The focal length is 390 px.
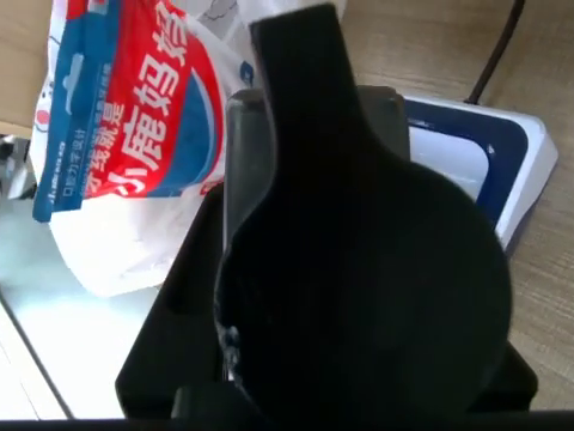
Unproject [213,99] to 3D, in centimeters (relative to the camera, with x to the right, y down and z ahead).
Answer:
(-5.5, -8.7, 29.0)

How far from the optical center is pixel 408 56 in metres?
0.245

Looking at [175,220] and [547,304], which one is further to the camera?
[175,220]

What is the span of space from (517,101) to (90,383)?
202.1 centimetres

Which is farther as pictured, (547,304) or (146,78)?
(146,78)

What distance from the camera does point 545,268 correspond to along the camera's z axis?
19.3 centimetres

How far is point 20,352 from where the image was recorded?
206.7 centimetres

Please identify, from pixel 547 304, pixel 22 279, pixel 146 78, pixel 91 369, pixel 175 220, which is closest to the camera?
pixel 547 304

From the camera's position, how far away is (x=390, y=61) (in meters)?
0.252

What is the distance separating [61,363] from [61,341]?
10.5 centimetres

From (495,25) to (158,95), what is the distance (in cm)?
20.8

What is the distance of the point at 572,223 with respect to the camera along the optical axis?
190 millimetres

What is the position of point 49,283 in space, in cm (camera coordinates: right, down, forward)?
(-131.6, 37.5, 207.1)

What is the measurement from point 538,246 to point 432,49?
126 mm

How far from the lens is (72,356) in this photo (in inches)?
72.74

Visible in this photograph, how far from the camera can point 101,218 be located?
1.134 ft

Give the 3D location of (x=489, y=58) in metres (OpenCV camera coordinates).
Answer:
(0.110, -0.086, 0.219)

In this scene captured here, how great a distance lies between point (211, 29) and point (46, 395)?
2.222 meters

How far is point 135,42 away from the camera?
0.234m

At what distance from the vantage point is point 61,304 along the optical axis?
77.48 inches

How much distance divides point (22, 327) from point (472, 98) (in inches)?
104.94

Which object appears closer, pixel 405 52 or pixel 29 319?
pixel 405 52

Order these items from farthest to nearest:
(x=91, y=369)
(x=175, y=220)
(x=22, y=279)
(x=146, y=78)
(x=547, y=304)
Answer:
(x=22, y=279)
(x=91, y=369)
(x=175, y=220)
(x=146, y=78)
(x=547, y=304)
